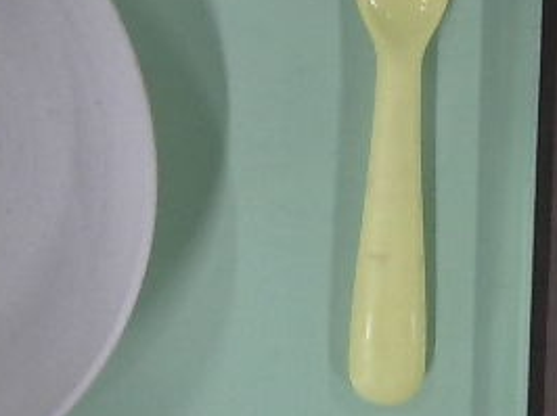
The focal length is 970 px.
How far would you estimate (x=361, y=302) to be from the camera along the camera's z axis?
27.8 centimetres

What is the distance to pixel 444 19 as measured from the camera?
0.260 m

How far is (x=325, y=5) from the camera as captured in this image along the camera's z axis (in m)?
0.263

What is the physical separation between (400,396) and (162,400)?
6.9cm

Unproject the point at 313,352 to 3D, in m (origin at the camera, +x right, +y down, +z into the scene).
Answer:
(0.010, 0.042, 0.287)

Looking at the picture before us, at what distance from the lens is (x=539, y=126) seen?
265 mm

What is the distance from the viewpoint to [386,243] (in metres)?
0.272

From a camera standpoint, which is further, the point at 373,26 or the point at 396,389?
the point at 396,389

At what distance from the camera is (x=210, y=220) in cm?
27.9

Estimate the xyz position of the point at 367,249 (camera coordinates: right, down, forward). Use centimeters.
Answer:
(2.5, 1.2, 27.4)

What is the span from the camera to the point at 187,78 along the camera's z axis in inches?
10.65

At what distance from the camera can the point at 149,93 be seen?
0.273 metres

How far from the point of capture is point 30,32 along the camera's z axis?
10.53 inches

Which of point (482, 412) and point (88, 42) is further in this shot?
point (482, 412)

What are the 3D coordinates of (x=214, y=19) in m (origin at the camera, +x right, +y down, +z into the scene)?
(-0.017, -0.051, 0.266)

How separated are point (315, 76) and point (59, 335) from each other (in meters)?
0.103

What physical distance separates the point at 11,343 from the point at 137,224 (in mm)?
56

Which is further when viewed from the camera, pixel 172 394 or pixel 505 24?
pixel 172 394

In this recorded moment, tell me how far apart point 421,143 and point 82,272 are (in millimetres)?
101

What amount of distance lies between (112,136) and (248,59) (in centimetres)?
4.2

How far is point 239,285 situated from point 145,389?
4.2 centimetres
